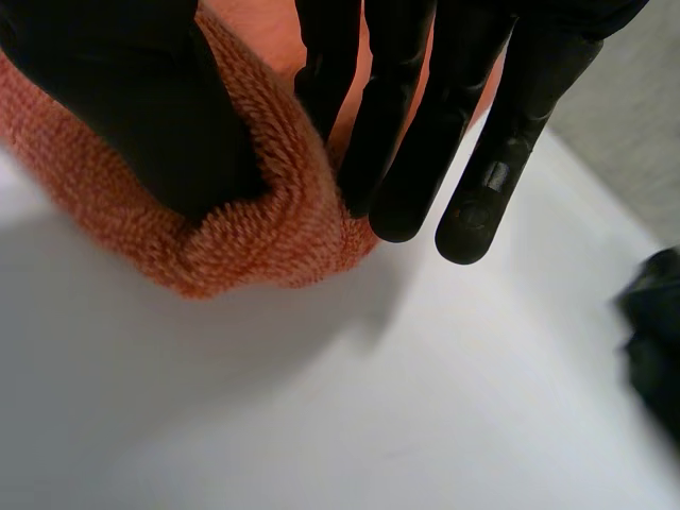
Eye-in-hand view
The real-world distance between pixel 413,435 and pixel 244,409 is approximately 5.8 centimetres.
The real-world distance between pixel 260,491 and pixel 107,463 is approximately 3.5 centimetres.
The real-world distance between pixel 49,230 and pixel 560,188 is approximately 43.3 centimetres.
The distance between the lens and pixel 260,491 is 9.9 centimetres.
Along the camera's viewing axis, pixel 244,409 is 10.8 centimetres out.
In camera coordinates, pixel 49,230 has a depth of 10.7 centimetres.
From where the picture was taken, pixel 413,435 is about 13.4 centimetres away.
